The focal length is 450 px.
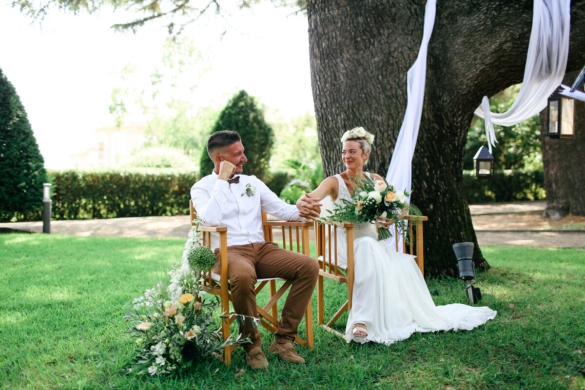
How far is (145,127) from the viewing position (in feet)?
142

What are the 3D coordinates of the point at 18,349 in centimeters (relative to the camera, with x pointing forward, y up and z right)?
(304, -104, -184)

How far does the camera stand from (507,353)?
2936 millimetres

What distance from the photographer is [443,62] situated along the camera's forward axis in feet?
15.9

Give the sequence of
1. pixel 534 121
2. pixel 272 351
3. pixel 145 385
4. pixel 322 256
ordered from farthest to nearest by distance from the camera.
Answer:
pixel 534 121, pixel 322 256, pixel 272 351, pixel 145 385

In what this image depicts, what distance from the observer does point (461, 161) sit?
516cm

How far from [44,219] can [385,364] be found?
8628 millimetres

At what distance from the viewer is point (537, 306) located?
391cm

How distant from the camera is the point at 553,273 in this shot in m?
5.28

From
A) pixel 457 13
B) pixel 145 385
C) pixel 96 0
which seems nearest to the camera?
pixel 145 385

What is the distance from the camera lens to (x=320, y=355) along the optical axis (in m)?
3.01

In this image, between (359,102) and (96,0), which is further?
(96,0)

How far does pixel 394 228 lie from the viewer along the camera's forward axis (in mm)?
4379

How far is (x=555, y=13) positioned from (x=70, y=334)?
4.93 metres

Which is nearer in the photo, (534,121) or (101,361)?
(101,361)

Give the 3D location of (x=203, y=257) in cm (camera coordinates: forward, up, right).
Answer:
(282, -39, -55)

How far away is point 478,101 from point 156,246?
5415 millimetres

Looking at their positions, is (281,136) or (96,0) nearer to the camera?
(96,0)

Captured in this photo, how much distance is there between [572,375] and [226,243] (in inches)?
85.5

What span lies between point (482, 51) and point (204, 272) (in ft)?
11.6

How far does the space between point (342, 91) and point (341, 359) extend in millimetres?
2996

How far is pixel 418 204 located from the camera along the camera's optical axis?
4.87 meters

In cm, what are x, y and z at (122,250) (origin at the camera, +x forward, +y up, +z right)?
(721, -88, -271)
